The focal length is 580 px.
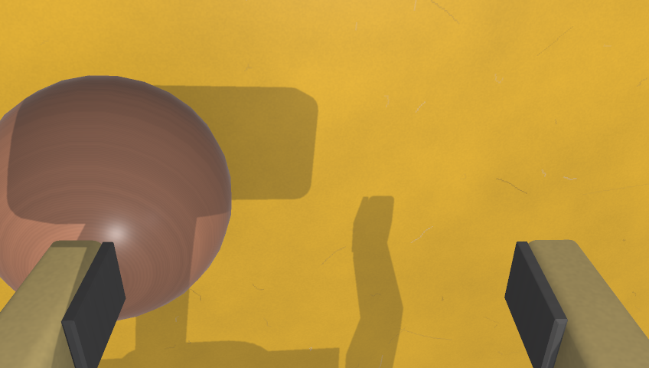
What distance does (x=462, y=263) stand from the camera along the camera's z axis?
9.72 inches

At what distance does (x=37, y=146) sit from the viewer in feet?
0.431

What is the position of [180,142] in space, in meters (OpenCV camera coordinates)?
(-0.036, -0.010, 0.144)

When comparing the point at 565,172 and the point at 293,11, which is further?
the point at 565,172

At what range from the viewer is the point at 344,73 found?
0.189 metres

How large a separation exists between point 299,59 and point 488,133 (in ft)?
0.247

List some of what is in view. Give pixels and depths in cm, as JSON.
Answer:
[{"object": "ball", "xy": [113, 184], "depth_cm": 13.1}]

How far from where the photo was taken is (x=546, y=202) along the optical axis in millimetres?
235

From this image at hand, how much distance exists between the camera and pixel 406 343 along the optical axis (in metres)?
0.271

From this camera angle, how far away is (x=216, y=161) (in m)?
0.154

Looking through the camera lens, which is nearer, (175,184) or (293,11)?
(175,184)

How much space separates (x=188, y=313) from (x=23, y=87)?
0.360 ft

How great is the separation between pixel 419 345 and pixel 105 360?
0.140m

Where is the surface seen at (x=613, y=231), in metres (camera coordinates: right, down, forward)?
(0.124, 0.021, 0.250)

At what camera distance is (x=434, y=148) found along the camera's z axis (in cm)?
21.1

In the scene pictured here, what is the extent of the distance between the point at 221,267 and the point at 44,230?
0.103 m

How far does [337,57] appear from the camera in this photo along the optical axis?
185 mm

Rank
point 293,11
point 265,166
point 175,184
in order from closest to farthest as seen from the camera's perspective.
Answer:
point 175,184, point 293,11, point 265,166
